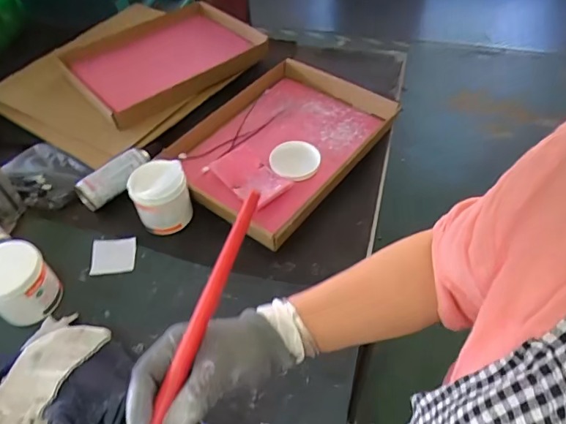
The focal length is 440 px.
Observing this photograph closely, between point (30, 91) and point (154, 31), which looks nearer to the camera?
point (30, 91)

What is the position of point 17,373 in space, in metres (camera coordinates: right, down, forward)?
(-0.337, 0.206, 0.564)

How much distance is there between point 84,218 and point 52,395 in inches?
14.05

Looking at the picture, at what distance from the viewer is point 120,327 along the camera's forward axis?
0.695 m

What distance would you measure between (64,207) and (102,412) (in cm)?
42.7

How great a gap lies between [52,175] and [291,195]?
18.01 inches

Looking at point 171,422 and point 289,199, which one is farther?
point 289,199

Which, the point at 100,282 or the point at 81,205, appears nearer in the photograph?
the point at 100,282

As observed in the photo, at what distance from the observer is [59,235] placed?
30.88 inches

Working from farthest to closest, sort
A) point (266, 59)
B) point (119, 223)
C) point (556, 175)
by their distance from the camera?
point (266, 59) → point (119, 223) → point (556, 175)

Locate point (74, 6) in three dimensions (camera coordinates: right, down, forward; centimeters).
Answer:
(-59.7, -58.9, 126.9)

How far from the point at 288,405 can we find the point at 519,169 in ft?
1.544

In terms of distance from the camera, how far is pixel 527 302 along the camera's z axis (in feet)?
0.739

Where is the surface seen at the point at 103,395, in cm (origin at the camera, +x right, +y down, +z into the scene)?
(-22.6, 23.2, 55.9)

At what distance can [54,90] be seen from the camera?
984 mm

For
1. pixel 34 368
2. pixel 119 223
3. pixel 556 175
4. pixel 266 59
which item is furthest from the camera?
pixel 266 59

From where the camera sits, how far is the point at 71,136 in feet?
3.055

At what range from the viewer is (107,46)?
1.425m

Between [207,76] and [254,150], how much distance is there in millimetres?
213

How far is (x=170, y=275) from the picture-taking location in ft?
2.429

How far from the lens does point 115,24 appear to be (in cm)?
133.7

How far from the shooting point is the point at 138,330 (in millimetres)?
686

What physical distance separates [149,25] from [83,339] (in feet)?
3.338
